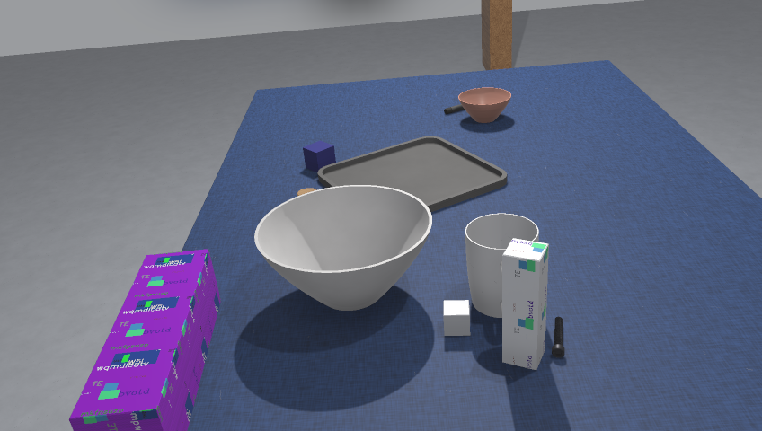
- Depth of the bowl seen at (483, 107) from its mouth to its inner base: 37 millimeters
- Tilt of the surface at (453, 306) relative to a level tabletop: 0 deg
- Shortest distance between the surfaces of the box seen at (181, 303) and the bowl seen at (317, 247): 60 millimeters
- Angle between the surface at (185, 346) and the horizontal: 90 deg
